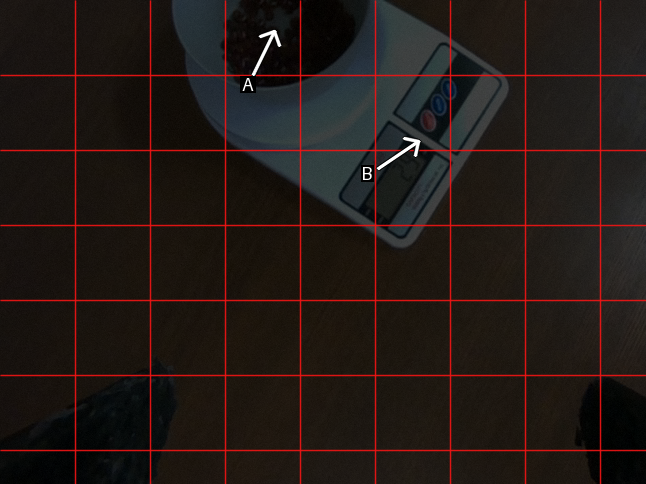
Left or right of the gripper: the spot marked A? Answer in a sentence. From the hand's current position, the spot marked A is to the left.
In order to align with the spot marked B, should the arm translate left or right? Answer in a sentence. The side of the gripper that the spot marked B is on is the right.
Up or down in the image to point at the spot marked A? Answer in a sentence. Per the wrist feed, pointing the jaws at the spot marked A needs a move up.
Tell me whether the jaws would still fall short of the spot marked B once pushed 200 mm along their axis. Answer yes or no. Yes.
